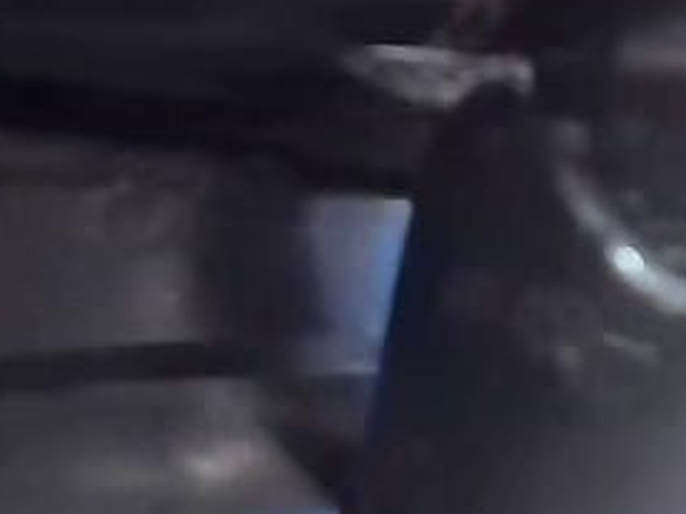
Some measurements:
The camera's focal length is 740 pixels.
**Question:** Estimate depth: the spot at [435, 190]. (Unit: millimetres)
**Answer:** approximately 53 mm

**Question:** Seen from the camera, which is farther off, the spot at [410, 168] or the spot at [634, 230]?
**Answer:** the spot at [410, 168]

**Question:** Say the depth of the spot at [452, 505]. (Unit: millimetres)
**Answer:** approximately 54 mm

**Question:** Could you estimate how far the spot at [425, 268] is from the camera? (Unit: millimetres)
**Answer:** approximately 55 mm

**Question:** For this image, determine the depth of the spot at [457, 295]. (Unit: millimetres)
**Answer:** approximately 52 mm

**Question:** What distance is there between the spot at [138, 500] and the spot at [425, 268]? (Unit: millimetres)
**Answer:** approximately 38 mm

